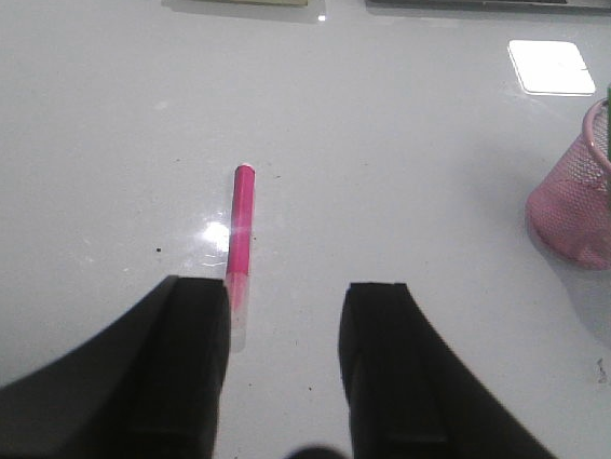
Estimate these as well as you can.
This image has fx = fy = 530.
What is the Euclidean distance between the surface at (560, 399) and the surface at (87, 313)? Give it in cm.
approx. 30.9 cm
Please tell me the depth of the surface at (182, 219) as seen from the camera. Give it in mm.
approx. 393 mm
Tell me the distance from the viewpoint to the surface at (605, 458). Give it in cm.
approx. 33.7 cm
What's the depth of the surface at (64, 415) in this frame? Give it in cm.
approx. 6.8 cm
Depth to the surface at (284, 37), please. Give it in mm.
approx. 512 mm
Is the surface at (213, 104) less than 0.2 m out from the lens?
no
